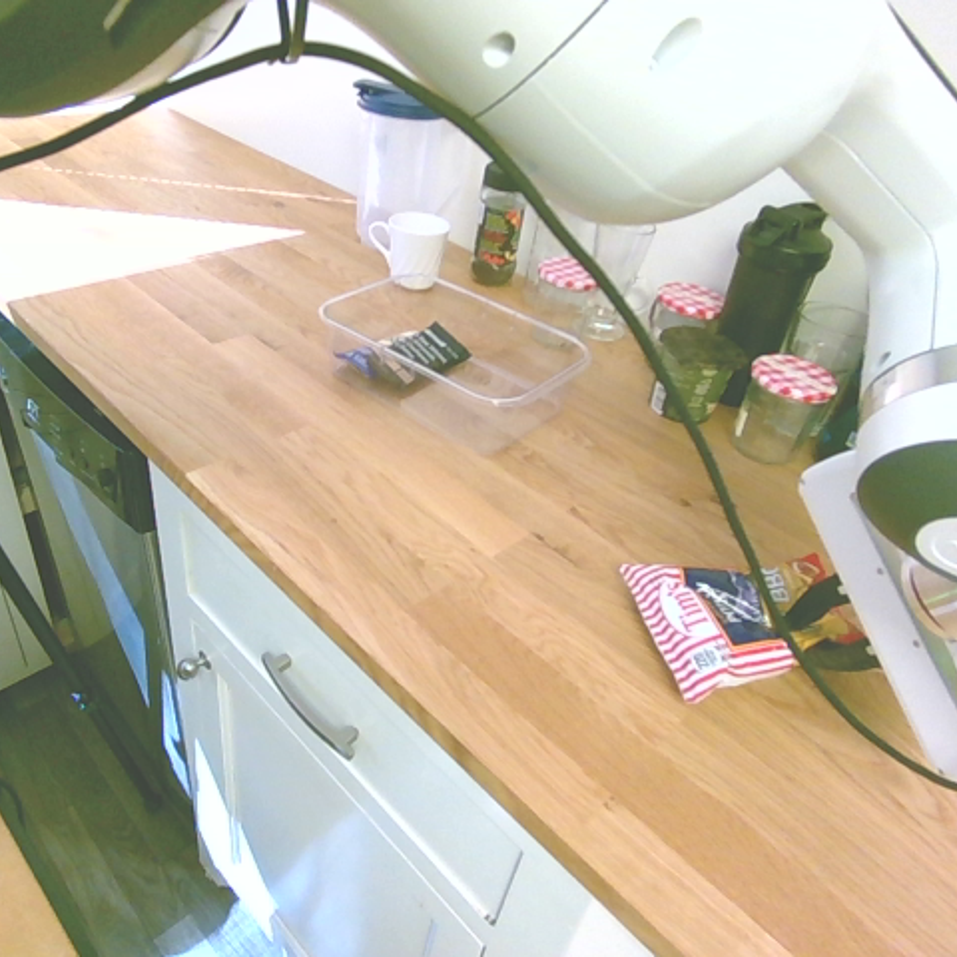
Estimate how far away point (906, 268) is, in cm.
34.4
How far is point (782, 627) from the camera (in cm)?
55.5
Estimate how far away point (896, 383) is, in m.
0.319
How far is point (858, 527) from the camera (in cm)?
46.7
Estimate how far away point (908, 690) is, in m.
0.451
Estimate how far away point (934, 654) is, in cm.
43.2
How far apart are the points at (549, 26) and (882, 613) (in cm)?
40.7
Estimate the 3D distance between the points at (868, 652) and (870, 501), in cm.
21.1
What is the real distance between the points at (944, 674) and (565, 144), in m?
0.391
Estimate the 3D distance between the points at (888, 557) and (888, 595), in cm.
2.2
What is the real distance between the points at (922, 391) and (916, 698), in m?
0.233
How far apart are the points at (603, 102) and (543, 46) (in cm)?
2.4
